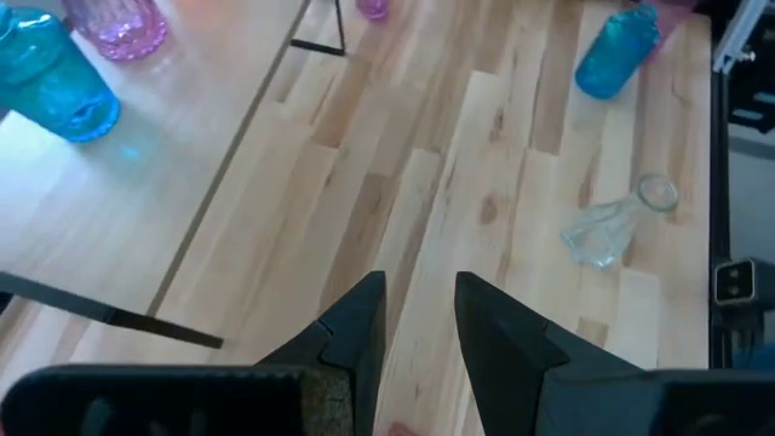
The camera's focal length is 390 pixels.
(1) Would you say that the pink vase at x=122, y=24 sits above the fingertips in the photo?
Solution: yes
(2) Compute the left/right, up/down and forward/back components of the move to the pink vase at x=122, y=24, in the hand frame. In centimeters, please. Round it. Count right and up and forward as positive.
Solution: [-24, +10, +27]
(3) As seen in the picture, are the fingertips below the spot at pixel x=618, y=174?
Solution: yes
